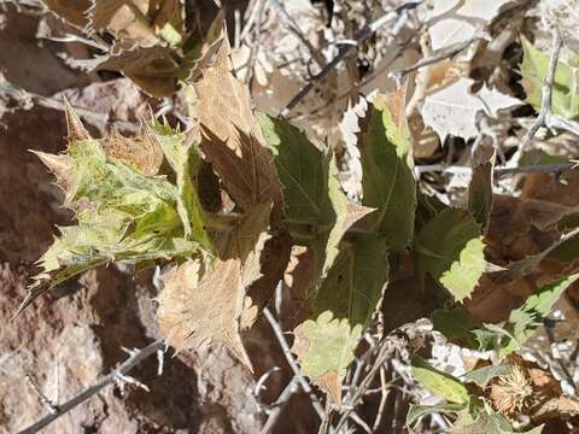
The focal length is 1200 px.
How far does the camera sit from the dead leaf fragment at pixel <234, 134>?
10.2 in
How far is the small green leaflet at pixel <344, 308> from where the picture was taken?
11.0 in
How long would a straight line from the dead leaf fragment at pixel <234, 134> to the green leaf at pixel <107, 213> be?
1.3 in
